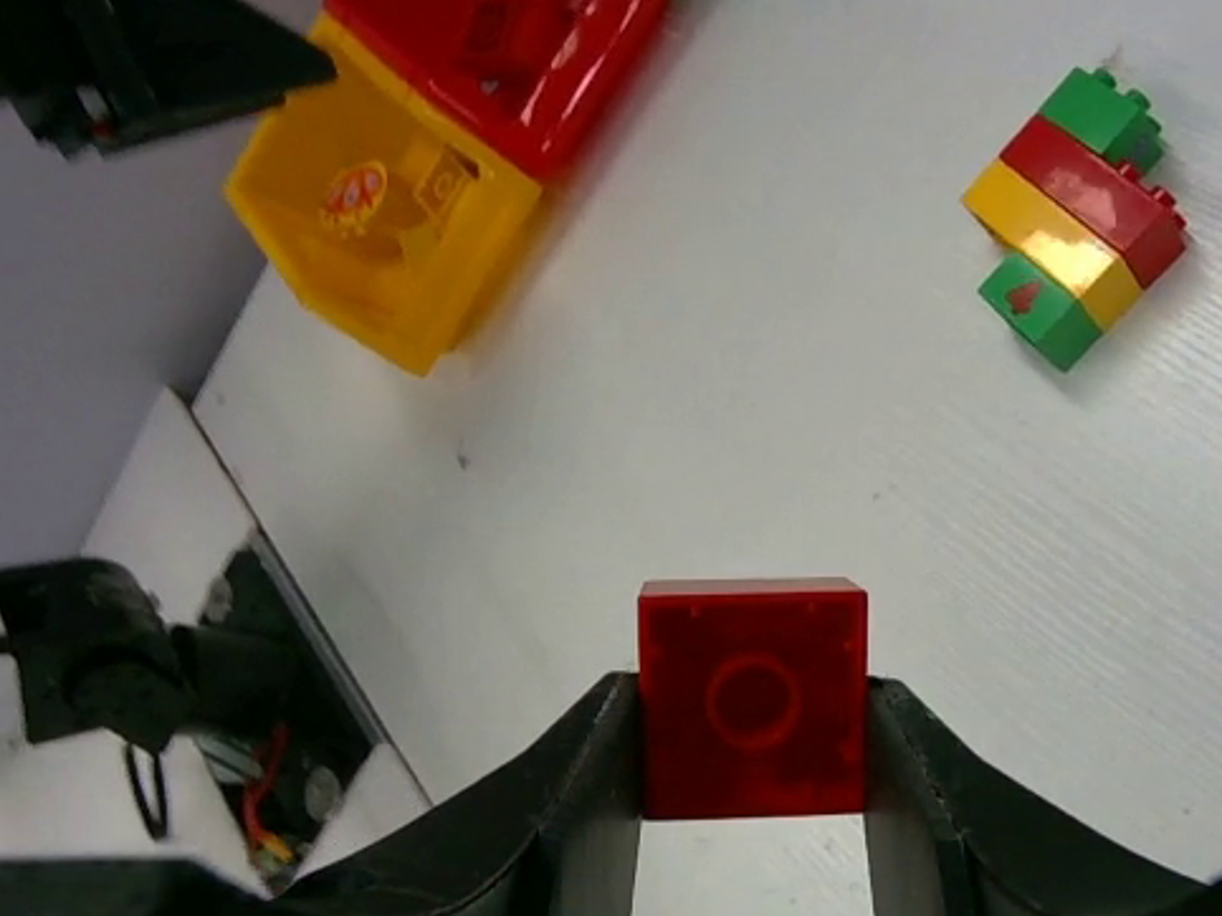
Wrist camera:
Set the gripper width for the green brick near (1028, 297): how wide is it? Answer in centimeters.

1.9 cm

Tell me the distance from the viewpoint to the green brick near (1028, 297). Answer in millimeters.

333 mm

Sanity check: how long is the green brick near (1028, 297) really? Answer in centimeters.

4.1 cm

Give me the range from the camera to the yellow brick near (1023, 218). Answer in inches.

13.3 in

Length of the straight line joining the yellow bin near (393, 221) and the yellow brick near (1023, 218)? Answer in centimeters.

38.8 cm

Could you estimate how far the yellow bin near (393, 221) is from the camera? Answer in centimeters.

57.2 cm

